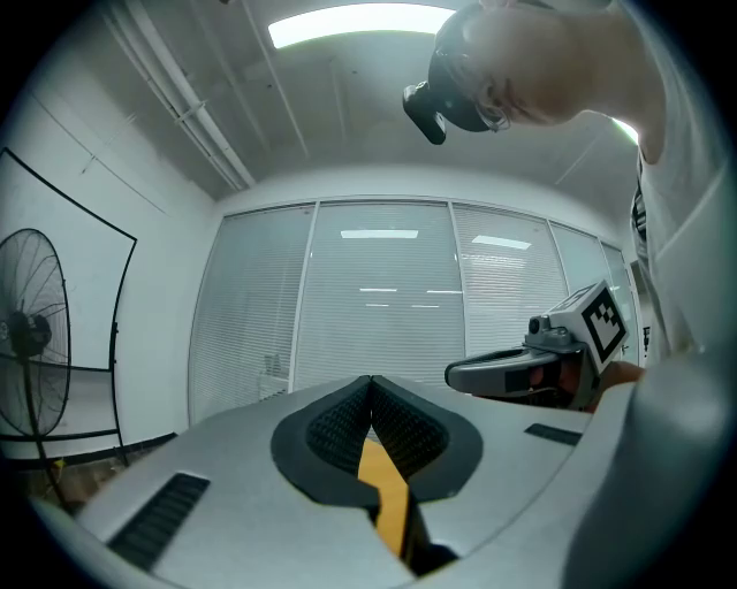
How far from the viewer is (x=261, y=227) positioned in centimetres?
152.0

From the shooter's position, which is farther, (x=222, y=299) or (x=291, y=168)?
(x=291, y=168)

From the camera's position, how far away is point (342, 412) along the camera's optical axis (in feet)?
0.248

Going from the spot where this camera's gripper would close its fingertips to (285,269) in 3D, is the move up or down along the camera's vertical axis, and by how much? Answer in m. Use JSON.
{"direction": "up", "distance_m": 0.246}

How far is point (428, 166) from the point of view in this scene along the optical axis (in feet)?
5.460

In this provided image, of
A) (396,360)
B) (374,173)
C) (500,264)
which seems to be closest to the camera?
(396,360)

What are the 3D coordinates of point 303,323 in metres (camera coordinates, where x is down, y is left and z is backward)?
(0.226, 0.486, -1.203)

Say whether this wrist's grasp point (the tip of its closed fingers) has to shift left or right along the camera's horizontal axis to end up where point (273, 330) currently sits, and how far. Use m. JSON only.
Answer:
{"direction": "left", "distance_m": 0.735}

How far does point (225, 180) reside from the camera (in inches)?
60.76

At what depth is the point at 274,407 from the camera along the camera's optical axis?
0.198ft

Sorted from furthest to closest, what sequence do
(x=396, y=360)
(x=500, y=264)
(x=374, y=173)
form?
(x=374, y=173)
(x=500, y=264)
(x=396, y=360)

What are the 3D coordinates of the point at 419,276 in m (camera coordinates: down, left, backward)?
(-0.125, -0.379, -1.302)

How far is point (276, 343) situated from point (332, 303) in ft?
1.677

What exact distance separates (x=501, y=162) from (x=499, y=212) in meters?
1.033

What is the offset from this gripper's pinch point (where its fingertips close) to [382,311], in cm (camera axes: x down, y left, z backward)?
(7.8, -8.1, -111.5)

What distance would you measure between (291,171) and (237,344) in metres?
1.995

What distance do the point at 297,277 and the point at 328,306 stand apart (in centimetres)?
36.3

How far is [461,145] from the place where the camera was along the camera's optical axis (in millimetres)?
1730

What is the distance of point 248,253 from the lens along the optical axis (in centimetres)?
142.9

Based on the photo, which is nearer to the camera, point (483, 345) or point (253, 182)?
point (483, 345)

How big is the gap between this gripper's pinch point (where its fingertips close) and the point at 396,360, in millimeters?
1103

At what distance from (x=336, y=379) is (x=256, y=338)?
699 millimetres

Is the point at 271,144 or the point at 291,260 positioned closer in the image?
the point at 291,260

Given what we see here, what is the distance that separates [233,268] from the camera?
1.386 meters

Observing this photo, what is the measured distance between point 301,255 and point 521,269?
1.979m

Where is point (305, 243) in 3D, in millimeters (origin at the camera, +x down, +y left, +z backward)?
(-432, 561, -1425)

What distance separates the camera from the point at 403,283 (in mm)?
1286
